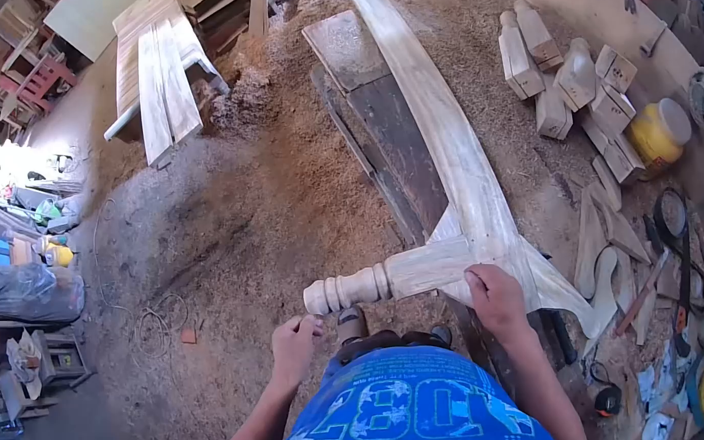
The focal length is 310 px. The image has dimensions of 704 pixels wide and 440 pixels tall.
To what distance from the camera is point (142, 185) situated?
1.692 metres

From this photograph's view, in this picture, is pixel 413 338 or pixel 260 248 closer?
pixel 413 338

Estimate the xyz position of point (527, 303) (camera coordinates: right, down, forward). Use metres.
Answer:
(0.317, 0.145, 0.486)

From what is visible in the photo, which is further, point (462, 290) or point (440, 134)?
point (440, 134)

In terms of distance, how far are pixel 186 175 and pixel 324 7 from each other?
1.222 meters

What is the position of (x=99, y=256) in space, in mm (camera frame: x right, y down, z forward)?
(-1684, 216, 1581)

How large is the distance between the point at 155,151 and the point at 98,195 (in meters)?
1.497

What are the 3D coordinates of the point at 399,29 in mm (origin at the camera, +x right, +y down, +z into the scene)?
(141, -546, 771)

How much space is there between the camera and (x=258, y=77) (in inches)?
60.31

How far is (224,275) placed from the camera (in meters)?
1.429

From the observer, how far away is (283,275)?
1405mm

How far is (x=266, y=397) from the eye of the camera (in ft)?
1.332

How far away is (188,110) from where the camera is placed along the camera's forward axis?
890mm

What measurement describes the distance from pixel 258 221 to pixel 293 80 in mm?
774

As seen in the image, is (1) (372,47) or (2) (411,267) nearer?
(2) (411,267)

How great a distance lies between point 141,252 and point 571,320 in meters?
2.025

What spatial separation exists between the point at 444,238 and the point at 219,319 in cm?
126.1

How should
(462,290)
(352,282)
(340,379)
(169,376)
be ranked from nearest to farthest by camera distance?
(340,379) < (462,290) < (352,282) < (169,376)

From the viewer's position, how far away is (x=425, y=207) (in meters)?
0.657

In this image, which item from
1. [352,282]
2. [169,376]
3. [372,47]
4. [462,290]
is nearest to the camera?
[462,290]

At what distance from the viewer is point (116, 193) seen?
171.3cm

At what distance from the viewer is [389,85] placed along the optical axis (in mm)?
756

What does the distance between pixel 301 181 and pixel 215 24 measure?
1500 millimetres
